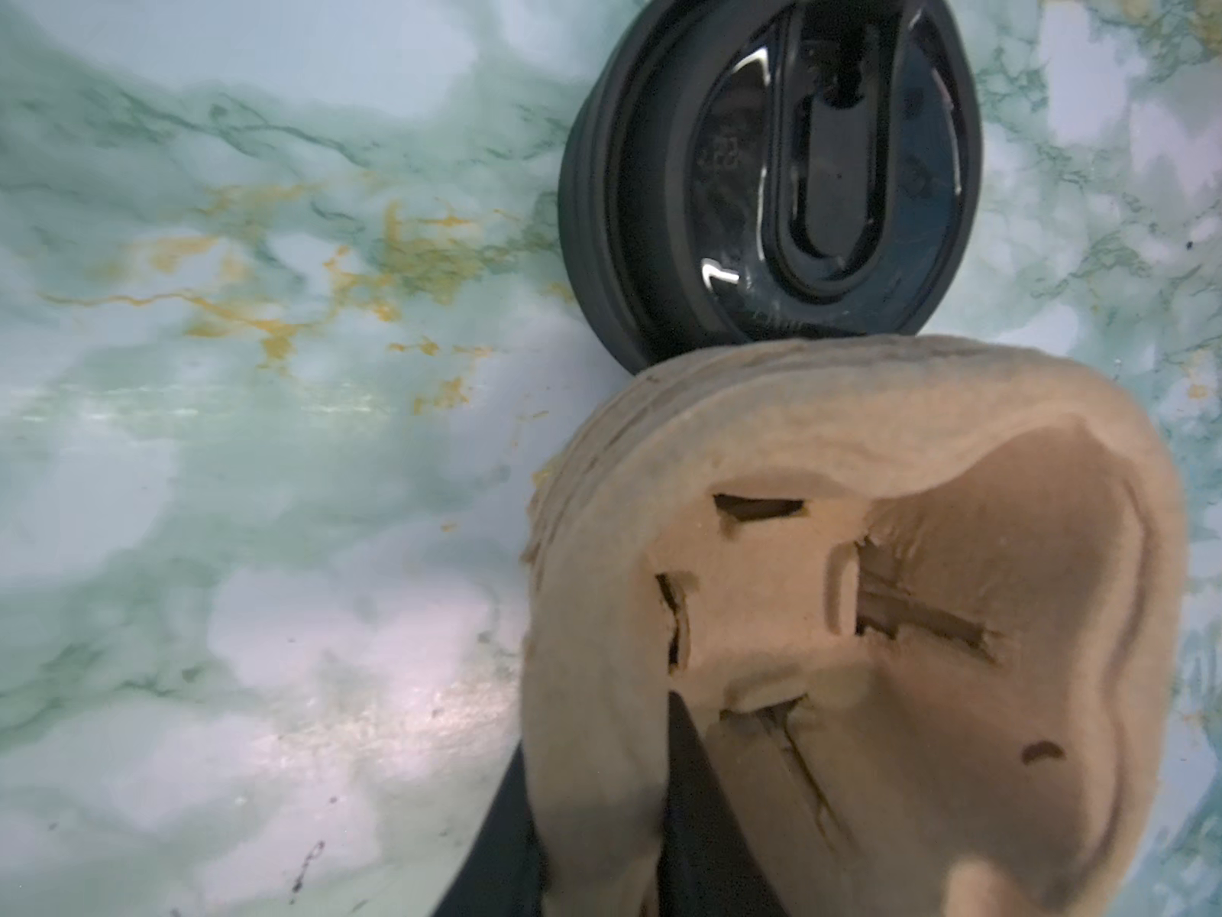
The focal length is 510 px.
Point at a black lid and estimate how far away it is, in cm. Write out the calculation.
Pixel: (888, 175)
Opposite edges: (558, 186), (980, 186)
Size in pixels = 980 - 558 = 422 px
True size ≈ 10.0 cm
Distance from the camera = focal length × true size / size in pixels = 510 × 10.0 / 422 = 12.1 cm
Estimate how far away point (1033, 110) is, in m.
0.17
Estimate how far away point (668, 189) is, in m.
0.10
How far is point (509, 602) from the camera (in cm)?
12.8
